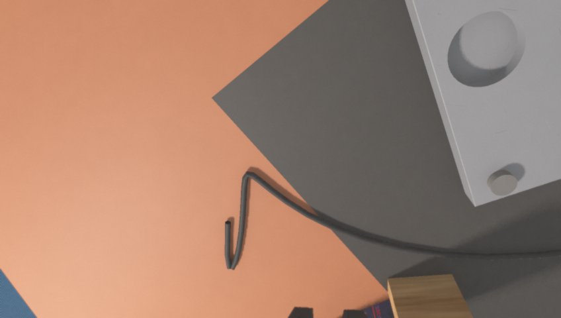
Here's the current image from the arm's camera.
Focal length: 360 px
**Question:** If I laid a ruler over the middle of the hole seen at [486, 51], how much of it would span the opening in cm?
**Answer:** 4.2 cm

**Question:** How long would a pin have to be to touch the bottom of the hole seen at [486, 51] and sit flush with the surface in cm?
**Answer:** 0.9 cm

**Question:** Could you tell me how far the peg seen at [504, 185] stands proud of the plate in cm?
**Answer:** 0.6 cm

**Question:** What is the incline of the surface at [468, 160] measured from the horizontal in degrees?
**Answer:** 0°

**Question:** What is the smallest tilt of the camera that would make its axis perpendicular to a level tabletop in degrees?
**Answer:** 28°

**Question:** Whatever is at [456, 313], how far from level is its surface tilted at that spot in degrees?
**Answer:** 90°

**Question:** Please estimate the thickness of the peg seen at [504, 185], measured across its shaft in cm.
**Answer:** 1.6 cm

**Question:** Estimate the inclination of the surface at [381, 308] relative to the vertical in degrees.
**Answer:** 0°

